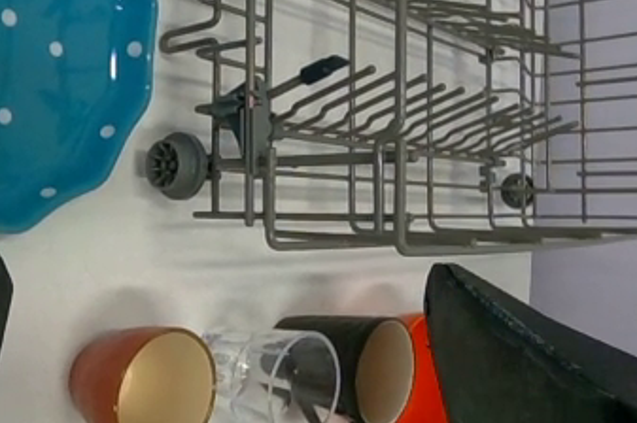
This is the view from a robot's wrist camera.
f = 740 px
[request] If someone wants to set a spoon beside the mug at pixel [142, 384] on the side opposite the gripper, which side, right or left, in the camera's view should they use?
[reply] Left.
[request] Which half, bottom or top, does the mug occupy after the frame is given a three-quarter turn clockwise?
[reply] Bottom.
